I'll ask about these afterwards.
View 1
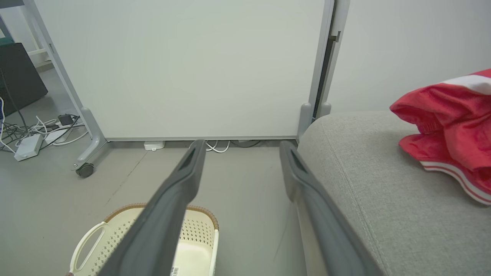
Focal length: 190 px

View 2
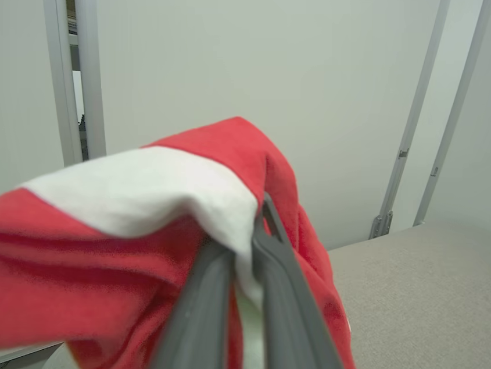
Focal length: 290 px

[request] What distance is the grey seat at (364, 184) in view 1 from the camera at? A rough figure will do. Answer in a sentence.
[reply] The estimated depth of the grey seat at (364, 184) in view 1 from the camera is 28 centimetres.
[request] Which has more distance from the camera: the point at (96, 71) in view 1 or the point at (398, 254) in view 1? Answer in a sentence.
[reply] Comparing the point at (398, 254) in view 1 with the point at (96, 71) in view 1, the object at greater depth is the point at (96, 71) in view 1.
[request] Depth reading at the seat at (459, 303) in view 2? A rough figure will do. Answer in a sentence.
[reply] The z-distance from the camera to the seat at (459, 303) in view 2 is 50 centimetres.
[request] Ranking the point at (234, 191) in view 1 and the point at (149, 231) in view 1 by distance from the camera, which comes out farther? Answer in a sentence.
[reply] Between the point at (234, 191) in view 1 and the point at (149, 231) in view 1, the one lying at greater depth is the point at (234, 191) in view 1.
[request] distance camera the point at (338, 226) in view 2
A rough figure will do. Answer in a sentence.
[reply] The range from the camera to the point at (338, 226) in view 2 is 111 centimetres.
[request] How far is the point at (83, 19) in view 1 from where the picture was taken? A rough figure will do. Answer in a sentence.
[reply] The range from the camera to the point at (83, 19) in view 1 is 61 centimetres.
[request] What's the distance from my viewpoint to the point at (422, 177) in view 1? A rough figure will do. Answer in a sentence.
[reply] The depth of the point at (422, 177) in view 1 is 26 centimetres.
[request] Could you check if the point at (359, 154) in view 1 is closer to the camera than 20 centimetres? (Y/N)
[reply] N.
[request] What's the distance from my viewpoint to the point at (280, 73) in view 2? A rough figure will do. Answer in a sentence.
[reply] The camera is separated from the point at (280, 73) in view 2 by 71 centimetres.
